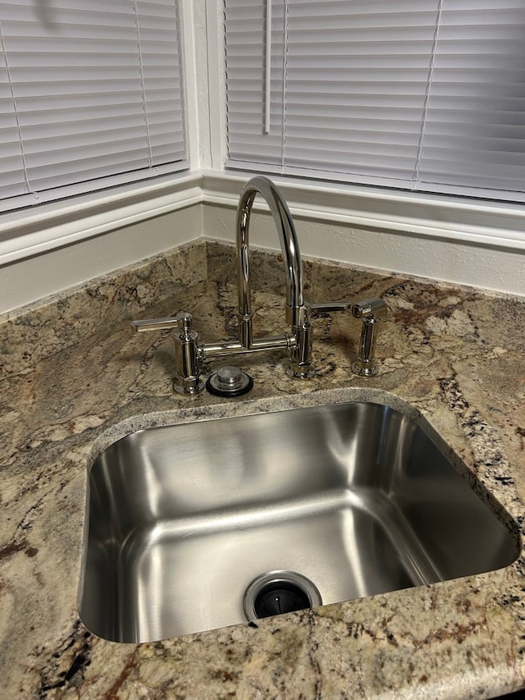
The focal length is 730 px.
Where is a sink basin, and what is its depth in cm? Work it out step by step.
Location: (273, 517)
Edge pixels: (86, 540), (473, 494)
Span in the image = sqrt((473 - 86)^2 + (540 - 494)^2) = 390 px
Physical span: about 61.9 cm
Depth = focal length * physical span / span in the image = 730 * 61.9 / 390 = 115.9 cm
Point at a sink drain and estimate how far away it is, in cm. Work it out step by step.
Location: (279, 594)
Edge pixels: (243, 601), (316, 588)
Span in the image = sqrt((316 - 243)^2 + (601 - 588)^2) = 74 px
Physical span: about 11.2 cm
Depth = focal length * physical span / span in the image = 730 * 11.2 / 74 = 110.5 cm
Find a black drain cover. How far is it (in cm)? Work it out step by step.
Location: (280, 599)
Edge pixels: (253, 602), (307, 595)
Span in the image = sqrt((307 - 253)^2 + (602 - 595)^2) = 54 px
Physical span: about 8.1 cm
Depth = focal length * physical span / span in the image = 730 * 8.1 / 54 = 109.5 cm
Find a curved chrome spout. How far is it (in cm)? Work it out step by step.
Location: (286, 253)
Edge pixels: (250, 345), (262, 176)
Span in the image = sqrt((262 - 250)^2 + (345 - 176)^2) = 169 px
Physical span: about 25.5 cm
Depth = focal length * physical span / span in the image = 730 * 25.5 / 169 = 110.1 cm
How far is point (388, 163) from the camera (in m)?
1.30
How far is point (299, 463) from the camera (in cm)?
122.5
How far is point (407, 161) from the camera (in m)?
1.28
